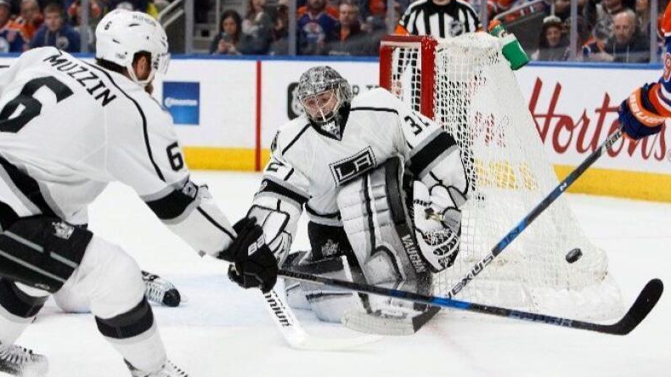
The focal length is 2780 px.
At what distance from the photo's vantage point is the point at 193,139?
17.3 m

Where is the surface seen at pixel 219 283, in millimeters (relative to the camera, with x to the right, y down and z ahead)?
(-415, 339, 9957)

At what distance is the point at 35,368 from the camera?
712 centimetres

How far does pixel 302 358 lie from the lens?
25.3 ft

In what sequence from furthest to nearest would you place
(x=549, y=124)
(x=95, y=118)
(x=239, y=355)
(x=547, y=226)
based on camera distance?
1. (x=549, y=124)
2. (x=547, y=226)
3. (x=239, y=355)
4. (x=95, y=118)

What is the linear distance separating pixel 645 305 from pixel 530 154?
1.75 metres

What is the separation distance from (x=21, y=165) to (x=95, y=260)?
0.28 meters

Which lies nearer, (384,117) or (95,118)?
(95,118)

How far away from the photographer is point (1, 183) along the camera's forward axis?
20.8 ft

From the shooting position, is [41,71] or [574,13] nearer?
[41,71]

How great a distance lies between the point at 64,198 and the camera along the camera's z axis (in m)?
6.50

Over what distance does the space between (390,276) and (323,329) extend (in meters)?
0.29

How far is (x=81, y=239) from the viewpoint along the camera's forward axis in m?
6.33

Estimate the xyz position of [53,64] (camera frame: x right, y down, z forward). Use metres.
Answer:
(-0.65, -0.29, 6.44)

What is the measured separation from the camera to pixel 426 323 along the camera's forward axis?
8.62 meters

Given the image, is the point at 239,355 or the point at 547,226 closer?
the point at 239,355

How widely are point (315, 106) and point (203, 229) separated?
2348 millimetres

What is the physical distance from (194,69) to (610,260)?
6.43 metres

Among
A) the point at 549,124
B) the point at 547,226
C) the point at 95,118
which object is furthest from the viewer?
the point at 549,124

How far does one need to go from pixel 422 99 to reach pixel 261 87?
7.22 meters

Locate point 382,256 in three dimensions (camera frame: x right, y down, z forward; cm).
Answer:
(15, 21, 863)

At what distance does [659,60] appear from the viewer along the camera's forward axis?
49.7 feet

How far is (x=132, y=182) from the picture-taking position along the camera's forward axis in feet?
20.4
